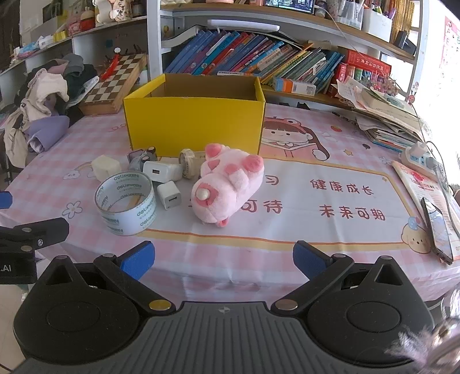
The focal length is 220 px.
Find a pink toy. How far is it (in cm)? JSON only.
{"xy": [232, 174], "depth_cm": 25.3}
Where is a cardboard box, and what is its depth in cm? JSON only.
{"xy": [178, 112], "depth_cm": 32.7}
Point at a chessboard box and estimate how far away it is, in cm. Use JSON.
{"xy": [104, 99], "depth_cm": 53.5}
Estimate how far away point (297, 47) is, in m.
0.58
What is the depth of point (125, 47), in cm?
79.4
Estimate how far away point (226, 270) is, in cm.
23.0
